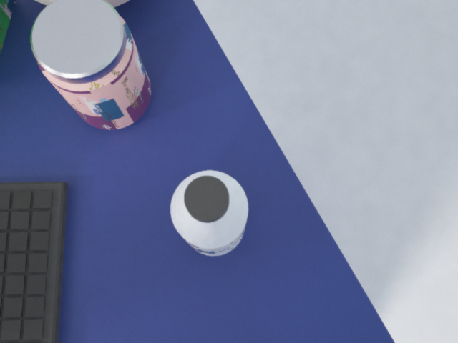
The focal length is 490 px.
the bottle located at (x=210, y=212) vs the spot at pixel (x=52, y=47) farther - The spot at pixel (x=52, y=47).
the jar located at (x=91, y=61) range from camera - 0.363 m.
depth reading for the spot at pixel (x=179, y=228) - 0.352 m.
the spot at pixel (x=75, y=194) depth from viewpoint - 0.462 m.
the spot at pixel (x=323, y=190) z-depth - 1.129 m.
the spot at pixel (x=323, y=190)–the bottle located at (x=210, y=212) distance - 0.846 m.
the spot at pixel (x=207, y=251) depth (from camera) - 0.392 m.
